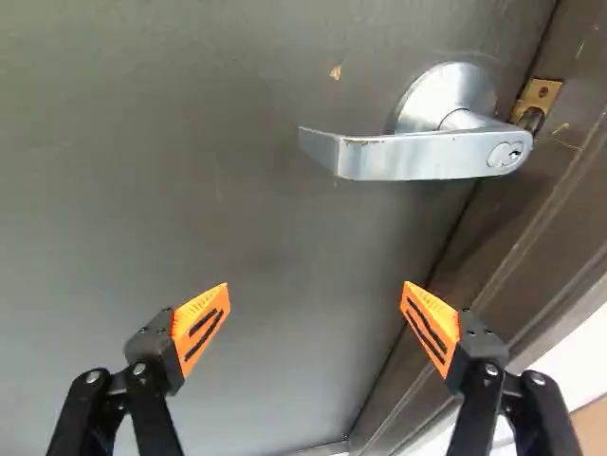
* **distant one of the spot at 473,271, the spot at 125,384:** the spot at 473,271
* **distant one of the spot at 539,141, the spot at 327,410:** the spot at 327,410
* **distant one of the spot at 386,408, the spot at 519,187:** the spot at 386,408
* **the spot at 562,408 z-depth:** 8.5 cm
